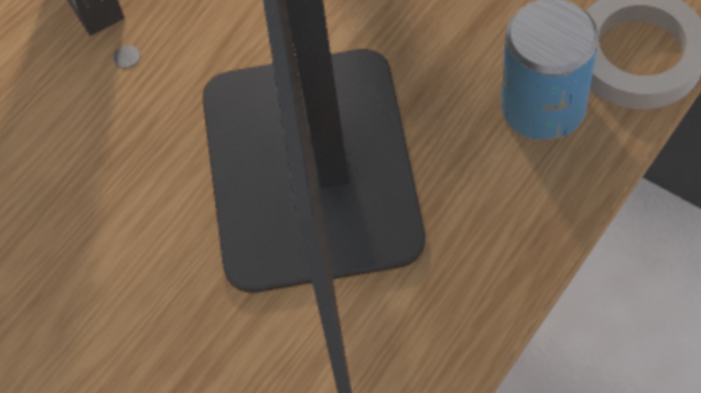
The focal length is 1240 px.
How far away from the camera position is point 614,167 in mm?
1057

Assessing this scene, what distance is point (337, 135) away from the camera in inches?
38.81

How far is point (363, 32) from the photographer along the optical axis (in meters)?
1.143

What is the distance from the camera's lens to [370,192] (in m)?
1.050

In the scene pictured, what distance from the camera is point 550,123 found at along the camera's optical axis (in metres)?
1.045

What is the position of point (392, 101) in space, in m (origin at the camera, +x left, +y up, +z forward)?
(-0.037, 0.083, 1.093)

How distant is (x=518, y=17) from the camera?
100.4 cm

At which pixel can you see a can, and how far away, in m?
[547, 68], 0.980 m

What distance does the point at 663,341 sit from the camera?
167.1cm

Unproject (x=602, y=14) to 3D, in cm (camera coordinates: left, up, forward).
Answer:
(-22.4, 16.2, 110.5)

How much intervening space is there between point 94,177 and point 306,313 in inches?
9.11

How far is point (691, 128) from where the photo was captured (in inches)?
64.00
